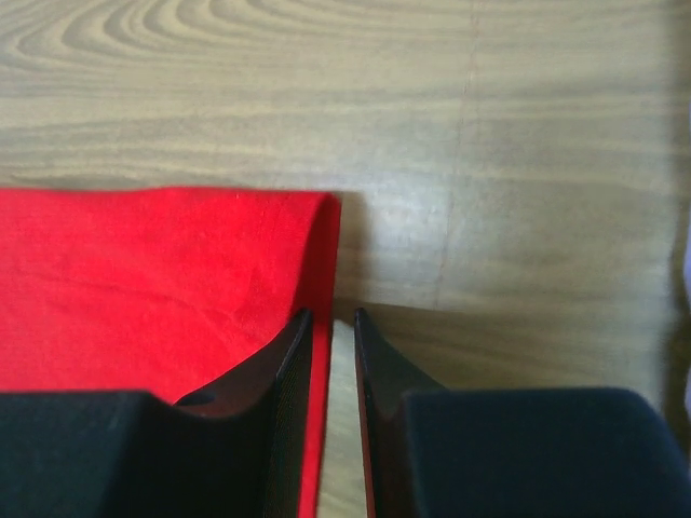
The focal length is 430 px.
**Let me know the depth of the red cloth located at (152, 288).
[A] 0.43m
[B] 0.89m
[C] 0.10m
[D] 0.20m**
D

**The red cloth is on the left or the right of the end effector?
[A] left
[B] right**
A

